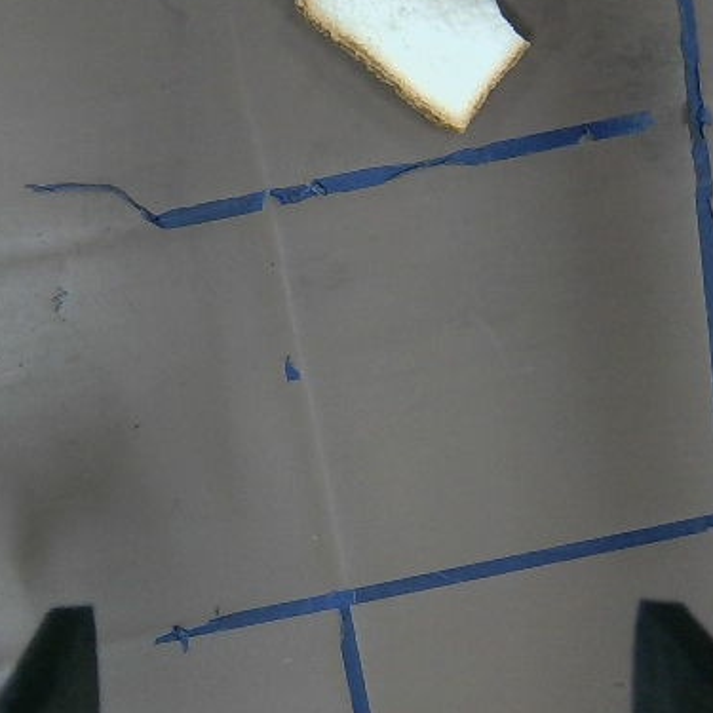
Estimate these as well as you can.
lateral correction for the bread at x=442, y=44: right
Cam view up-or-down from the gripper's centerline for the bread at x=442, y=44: up
